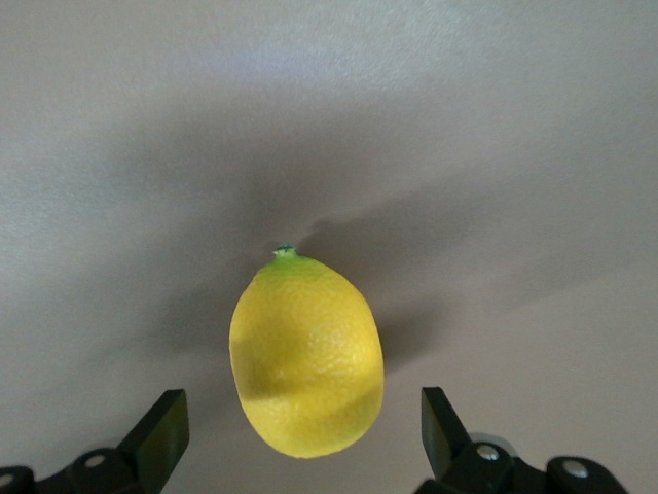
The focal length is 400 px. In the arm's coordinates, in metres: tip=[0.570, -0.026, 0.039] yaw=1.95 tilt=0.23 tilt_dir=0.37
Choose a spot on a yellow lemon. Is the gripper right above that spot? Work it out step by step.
Yellow lemon: at (306, 355)
Going straight down, the gripper lands at: (305, 393)
Error right in the picture ≈ 0.002 m
Error up in the picture ≈ 0.023 m
Picture right, in the arm's axes = (cos(yaw), sin(yaw)) = (cos(1.95), sin(1.95)) = (-0.370, 0.929)
Picture up, in the arm's axes = (-sin(yaw), cos(yaw)) = (-0.929, -0.370)
Move = error right · picture right + error up · picture up = 0.002 · (-0.370, 0.929) + 0.023 · (-0.929, -0.370) = (-0.022, -0.007) m
New position = tip + move = (0.570, -0.026) + (-0.022, -0.007) = (0.548, -0.033) m
Distance to move = √((-0.022)² + (-0.007)²) = 0.023 m
Lined up (within 0.02 m)? 0.023 ≥ 0.02, so no
